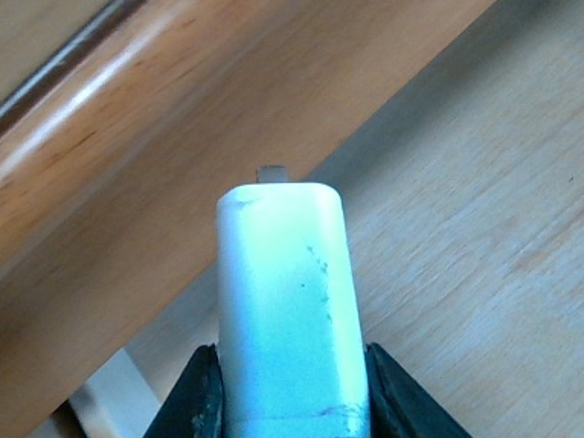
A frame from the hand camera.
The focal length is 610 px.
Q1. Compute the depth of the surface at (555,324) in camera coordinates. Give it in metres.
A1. Close to 0.263 metres.

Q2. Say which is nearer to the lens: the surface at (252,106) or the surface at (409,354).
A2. The surface at (252,106) is nearer the lens.

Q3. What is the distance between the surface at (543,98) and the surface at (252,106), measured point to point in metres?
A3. approx 0.205 metres

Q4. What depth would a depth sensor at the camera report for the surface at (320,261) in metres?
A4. Somewhere near 0.096 metres.

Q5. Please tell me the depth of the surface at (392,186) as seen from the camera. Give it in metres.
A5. Approximately 0.314 metres.

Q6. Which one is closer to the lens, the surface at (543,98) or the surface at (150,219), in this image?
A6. The surface at (150,219), I think.

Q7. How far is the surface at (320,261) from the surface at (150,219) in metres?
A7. 0.076 metres

